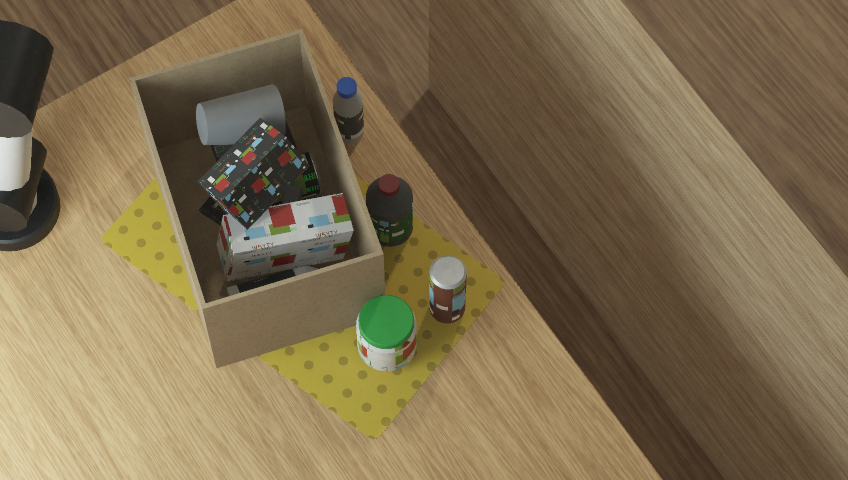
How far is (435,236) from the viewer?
3125mm

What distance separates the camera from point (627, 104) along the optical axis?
3.134m

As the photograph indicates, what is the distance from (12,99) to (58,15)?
1409 mm

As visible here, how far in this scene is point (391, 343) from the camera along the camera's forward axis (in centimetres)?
294.8

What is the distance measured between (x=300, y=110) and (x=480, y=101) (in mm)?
625

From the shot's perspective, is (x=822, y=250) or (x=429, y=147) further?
(x=429, y=147)

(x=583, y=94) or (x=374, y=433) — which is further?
(x=583, y=94)

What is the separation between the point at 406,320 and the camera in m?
2.963

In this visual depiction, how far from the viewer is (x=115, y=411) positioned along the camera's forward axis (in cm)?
300.8

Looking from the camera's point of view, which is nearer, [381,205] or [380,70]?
[381,205]

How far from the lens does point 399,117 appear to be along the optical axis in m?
3.978

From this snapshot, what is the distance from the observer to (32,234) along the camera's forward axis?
3.090m

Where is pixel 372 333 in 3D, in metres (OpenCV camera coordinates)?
(-0.073, 0.133, 2.954)

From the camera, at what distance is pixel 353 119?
10.252 feet

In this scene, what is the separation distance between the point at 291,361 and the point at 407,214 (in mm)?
273

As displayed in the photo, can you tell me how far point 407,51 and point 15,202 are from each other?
1221mm

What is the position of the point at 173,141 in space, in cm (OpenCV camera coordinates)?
(-38.2, -15.0, 317.8)
